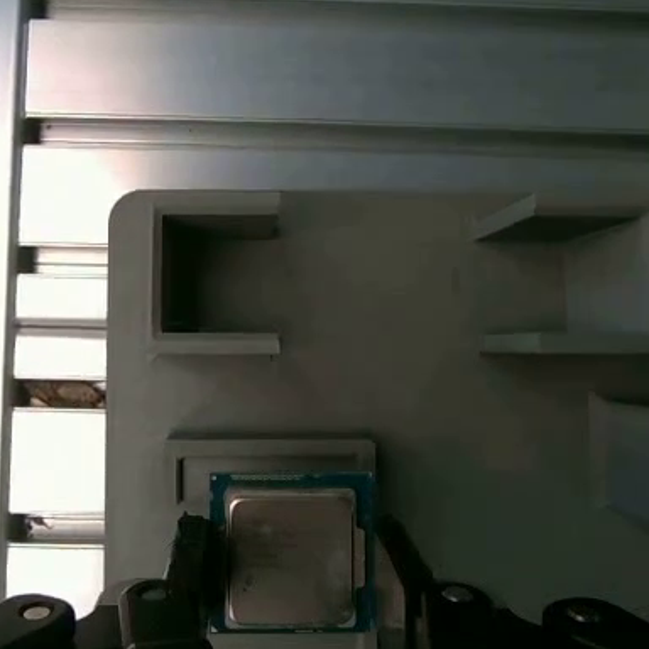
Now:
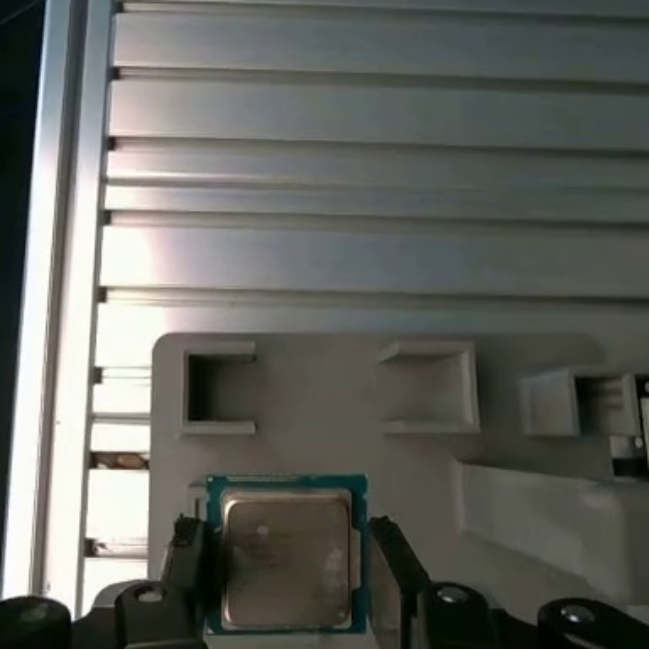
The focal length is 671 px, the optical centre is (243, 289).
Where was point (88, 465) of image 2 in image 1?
[12, 401]
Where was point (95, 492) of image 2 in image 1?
[21, 442]
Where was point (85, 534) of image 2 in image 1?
[8, 507]
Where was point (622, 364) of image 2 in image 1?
out of view
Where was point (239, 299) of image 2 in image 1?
[248, 142]
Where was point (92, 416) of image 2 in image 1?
[15, 325]
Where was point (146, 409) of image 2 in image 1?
[99, 314]
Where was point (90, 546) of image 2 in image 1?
[18, 525]
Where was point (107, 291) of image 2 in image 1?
[39, 126]
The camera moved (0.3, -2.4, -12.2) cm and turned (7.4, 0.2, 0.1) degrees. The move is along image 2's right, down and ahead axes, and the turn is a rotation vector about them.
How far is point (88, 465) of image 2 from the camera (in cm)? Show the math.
Same point in image 1: (12, 401)
Lens distortion: small
With the camera's turn undone = (12, 401) rotated by (-7.4, -0.2, -0.1) degrees = (2, 493)
Parallax in x = 2 - 88 = -86 px
Pixels from centre = 2 - 243 = -241 px
Depth = (focal length * move right - pixels from centre * move ahead) / parallax = (671 * 0.3 - (-241) * (-12.2)) / (-86) = (201.3 - 2940.2) / (-86) = -2738.9 / (-86) = 31.8 cm
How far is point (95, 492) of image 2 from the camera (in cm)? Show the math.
Same point in image 1: (21, 442)
Lens distortion: small
With the camera's turn undone = (21, 442) rotated by (-7.4, -0.2, -0.1) degrees = (10, 537)
Parallax in x = 10 - 95 = -85 px
Pixels from centre = 10 - 243 = -233 px
Depth = (focal length * move right - pixels from centre * move ahead) / parallax = (671 * 0.3 - (-233) * (-12.2)) / (-85) = (201.3 - 2842.6) / (-85) = -2641.3 / (-85) = 31.1 cm
